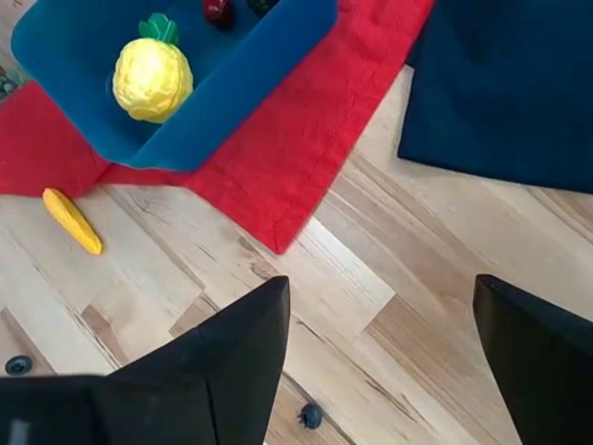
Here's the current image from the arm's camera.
Is the yellow toy pineapple farther from the right or left edge of the photo? Format: JSON -> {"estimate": "right"}
Does the right half of the photo contain more or less of the yellow toy pineapple than the left half? Format: JSON -> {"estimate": "less"}
